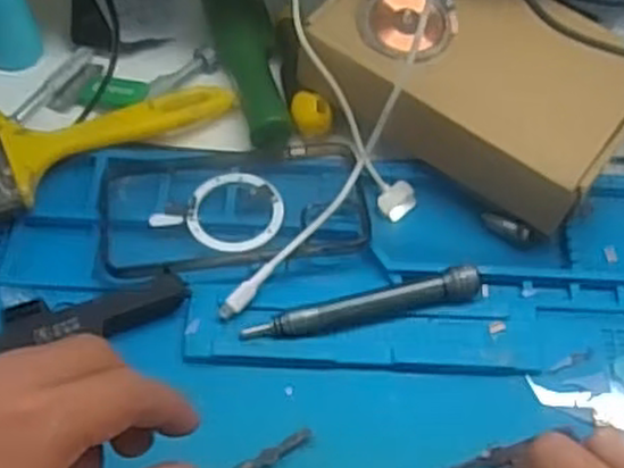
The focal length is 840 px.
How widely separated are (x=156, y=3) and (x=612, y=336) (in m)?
0.388

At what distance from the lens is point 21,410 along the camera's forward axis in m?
0.282

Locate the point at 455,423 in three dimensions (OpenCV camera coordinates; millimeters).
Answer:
(74, 98, 435)

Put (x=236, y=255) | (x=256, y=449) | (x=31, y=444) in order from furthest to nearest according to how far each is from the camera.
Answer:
(x=236, y=255)
(x=256, y=449)
(x=31, y=444)

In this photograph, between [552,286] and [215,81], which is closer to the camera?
[552,286]

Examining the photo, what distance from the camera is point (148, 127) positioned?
52.7 centimetres

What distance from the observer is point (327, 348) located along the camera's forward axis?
45.2cm

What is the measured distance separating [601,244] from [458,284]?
0.103 metres

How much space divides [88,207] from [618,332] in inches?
12.19

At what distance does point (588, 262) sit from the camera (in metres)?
0.487

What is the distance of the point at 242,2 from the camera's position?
22.43 inches

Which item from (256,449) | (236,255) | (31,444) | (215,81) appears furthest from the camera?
(215,81)

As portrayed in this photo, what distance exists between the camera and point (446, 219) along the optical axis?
1.650 feet

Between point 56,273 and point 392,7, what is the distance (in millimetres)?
246

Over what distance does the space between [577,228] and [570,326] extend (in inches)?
2.58

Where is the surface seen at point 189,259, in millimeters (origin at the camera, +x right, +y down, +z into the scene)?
(-68, 14, 474)

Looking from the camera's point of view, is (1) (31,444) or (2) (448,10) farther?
(2) (448,10)

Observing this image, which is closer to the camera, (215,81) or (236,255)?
(236,255)

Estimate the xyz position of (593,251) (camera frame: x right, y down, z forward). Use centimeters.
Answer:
(16.6, 1.0, 49.0)

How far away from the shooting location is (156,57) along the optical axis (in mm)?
578

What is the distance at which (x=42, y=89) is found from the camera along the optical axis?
563 mm

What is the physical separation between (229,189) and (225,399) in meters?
0.131

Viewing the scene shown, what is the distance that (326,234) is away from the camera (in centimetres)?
49.2
